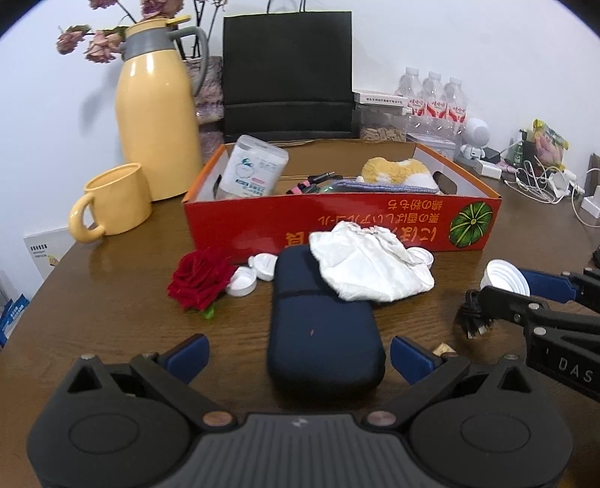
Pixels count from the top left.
[INFO] range delta the spot at (280, 139) minus the spot at (188, 175) (inches): 4.1
[INFO] the spot at (312, 369) distance to camera (inches): 5.9
[INFO] the spot at (242, 62) z distance from camera (inches): 16.6
[INFO] sensor-to-spot at (468, 356) distance (inches): 7.1
[INFO] distant one of the spot at (357, 65), the spot at (186, 82): spot at (357, 65)
[INFO] the spot at (242, 62)–the spot at (312, 369) distance (inches): 21.5
[INFO] line length the spot at (357, 65) to the spot at (280, 139) (inches): 10.9
